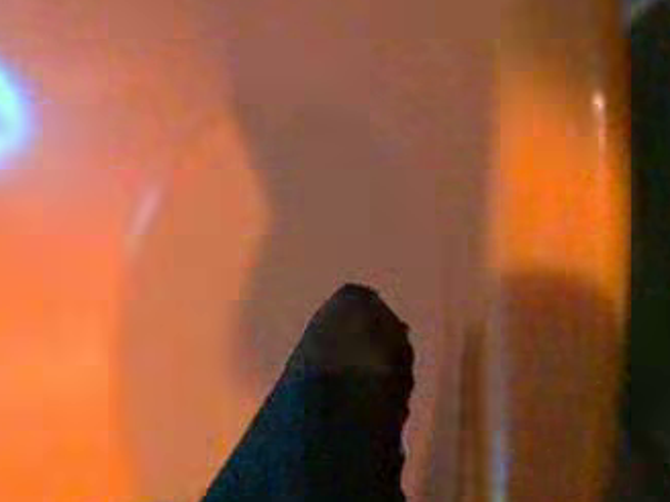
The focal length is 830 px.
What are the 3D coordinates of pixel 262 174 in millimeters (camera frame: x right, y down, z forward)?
(-15, -16, 170)

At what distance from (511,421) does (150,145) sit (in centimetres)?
14.8

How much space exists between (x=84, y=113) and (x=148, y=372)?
64 mm

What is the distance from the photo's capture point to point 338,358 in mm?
74

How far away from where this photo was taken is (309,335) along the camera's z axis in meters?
0.08

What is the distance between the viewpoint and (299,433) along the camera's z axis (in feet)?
0.22

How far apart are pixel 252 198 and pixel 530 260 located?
0.377ft

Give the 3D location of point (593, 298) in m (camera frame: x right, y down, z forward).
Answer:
(0.020, 0.004, 0.061)

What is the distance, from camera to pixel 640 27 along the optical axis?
0.34 m

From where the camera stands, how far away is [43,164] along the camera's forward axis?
7.94 inches

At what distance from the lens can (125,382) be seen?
19.2 centimetres

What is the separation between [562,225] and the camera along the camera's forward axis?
61 millimetres

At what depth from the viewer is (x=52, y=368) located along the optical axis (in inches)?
7.81

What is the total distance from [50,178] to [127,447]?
6.8cm

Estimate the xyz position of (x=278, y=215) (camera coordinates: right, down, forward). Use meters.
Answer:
(-0.011, -0.007, 0.164)

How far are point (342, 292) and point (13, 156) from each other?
0.14 meters

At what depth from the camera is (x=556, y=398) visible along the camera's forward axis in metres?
0.06
